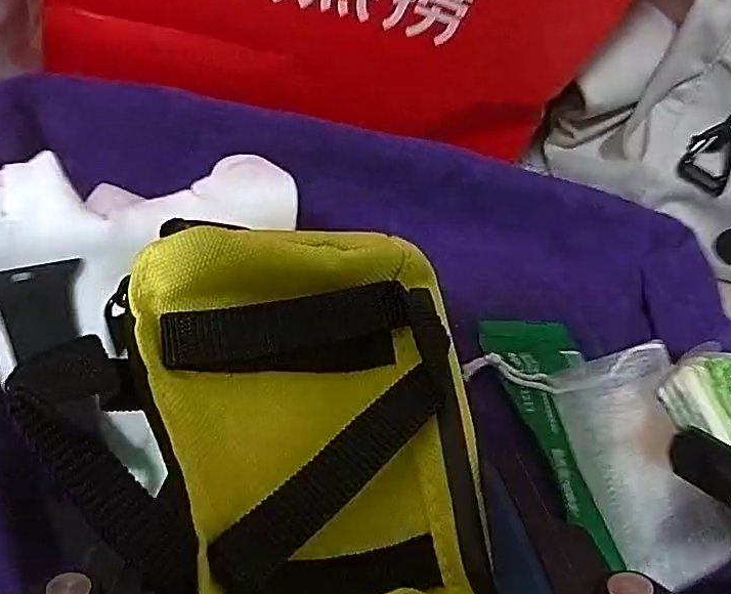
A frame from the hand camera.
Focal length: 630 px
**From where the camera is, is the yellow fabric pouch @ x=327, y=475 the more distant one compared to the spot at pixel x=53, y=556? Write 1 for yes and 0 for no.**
0

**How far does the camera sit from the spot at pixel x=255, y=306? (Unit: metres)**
Roughly 0.110 m.

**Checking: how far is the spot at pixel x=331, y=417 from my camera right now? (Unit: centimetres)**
11.0 cm or so.

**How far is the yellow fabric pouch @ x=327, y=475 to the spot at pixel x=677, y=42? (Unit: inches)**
My estimate is 10.9 in.

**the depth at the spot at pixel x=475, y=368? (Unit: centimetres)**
Roughly 24.2 cm from the viewpoint.

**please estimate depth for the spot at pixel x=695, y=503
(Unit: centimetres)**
Depth: 22.8 cm.

